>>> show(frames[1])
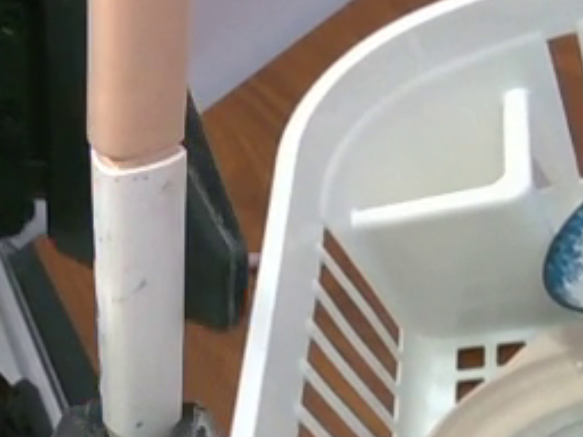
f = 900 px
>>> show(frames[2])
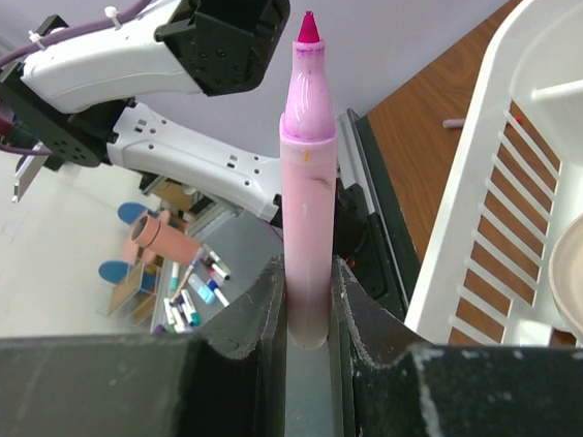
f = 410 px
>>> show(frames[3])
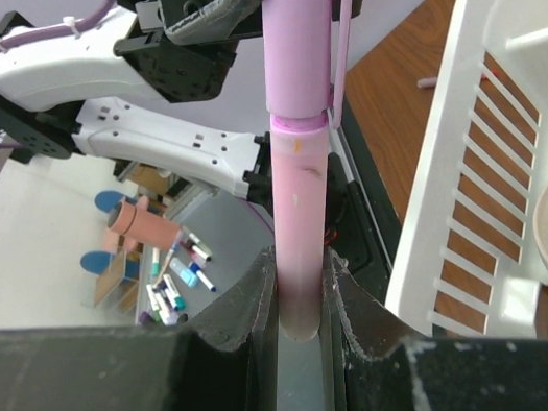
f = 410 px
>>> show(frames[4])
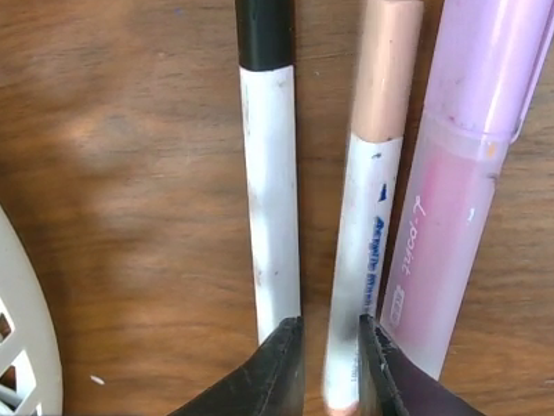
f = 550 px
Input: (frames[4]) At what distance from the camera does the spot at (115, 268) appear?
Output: 17.4cm.
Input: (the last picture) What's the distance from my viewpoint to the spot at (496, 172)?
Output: 11.4cm.
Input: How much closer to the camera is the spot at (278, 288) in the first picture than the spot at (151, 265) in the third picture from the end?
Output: 198.7cm.
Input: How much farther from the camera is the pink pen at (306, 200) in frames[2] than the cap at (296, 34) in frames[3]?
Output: 2.2cm.
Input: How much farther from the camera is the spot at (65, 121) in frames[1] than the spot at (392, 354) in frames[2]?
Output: 10.9cm.
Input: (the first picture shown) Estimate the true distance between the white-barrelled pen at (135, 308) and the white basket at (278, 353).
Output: 26.7cm.
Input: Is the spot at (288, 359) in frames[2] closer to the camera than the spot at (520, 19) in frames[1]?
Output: No.
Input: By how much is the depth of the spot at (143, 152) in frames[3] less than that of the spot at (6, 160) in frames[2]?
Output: 197.7cm.
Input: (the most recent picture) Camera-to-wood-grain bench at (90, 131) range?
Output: 15.6cm.
